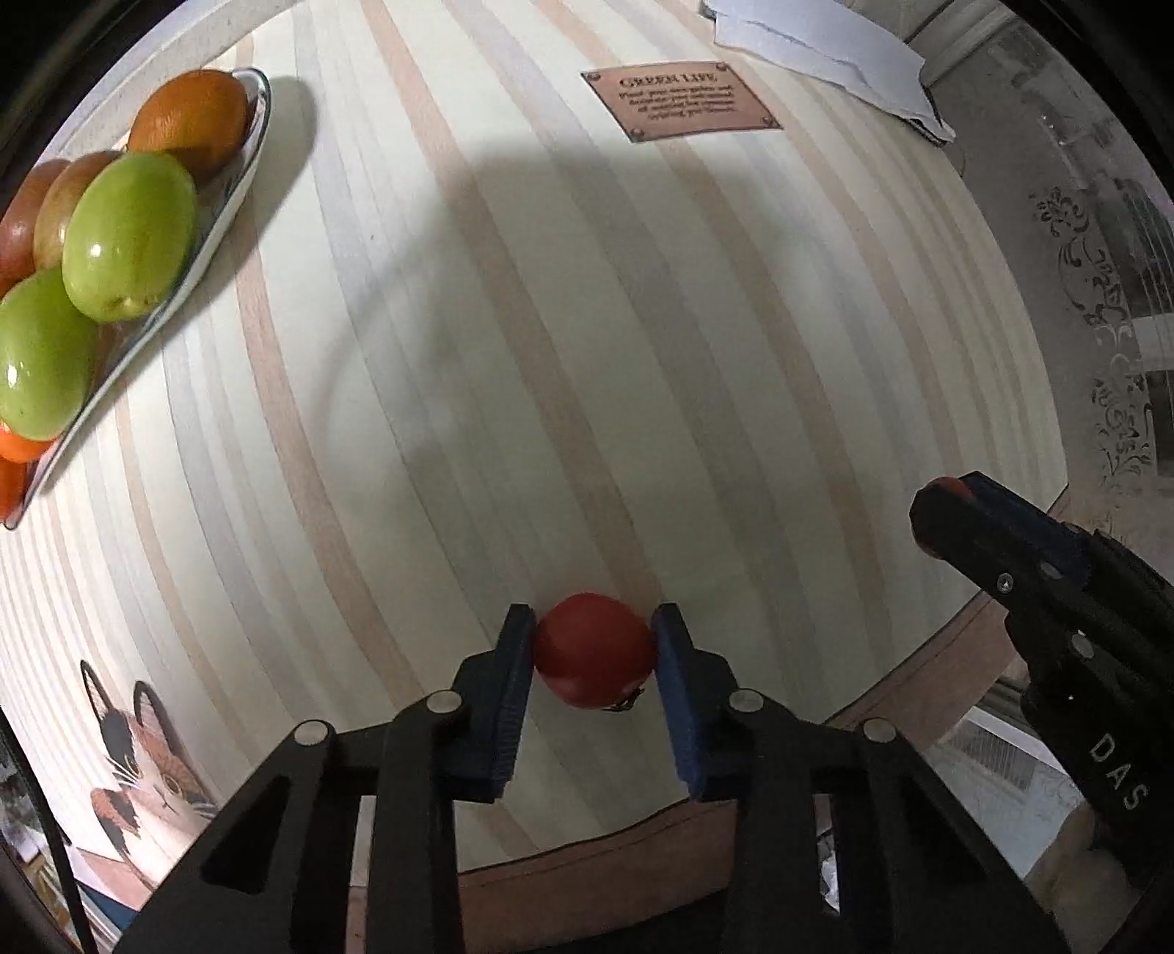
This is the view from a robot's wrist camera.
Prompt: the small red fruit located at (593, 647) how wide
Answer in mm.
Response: 32 mm

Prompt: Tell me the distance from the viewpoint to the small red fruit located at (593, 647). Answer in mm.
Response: 112 mm

